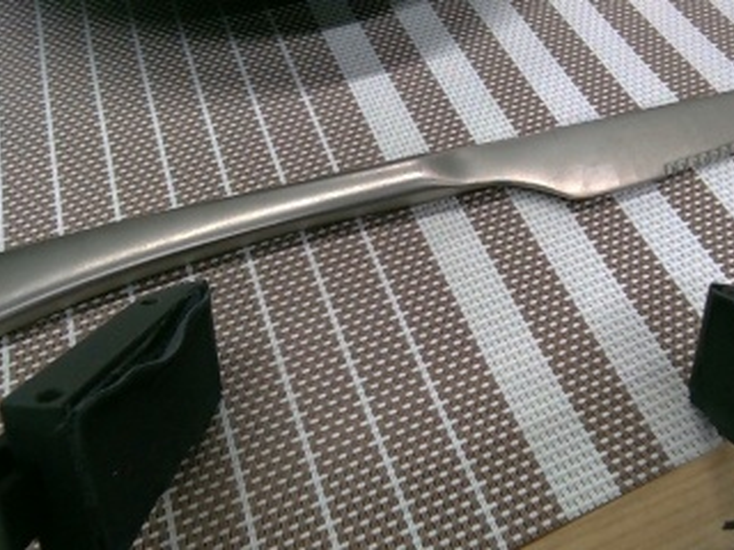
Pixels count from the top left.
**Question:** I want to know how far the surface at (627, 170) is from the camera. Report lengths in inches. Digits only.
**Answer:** 4.5

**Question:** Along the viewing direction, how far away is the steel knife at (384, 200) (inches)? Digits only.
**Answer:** 4.4

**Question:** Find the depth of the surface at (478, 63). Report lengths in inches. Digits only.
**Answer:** 5.3

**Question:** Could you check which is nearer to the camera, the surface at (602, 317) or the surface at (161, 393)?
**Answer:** surface at (161, 393)

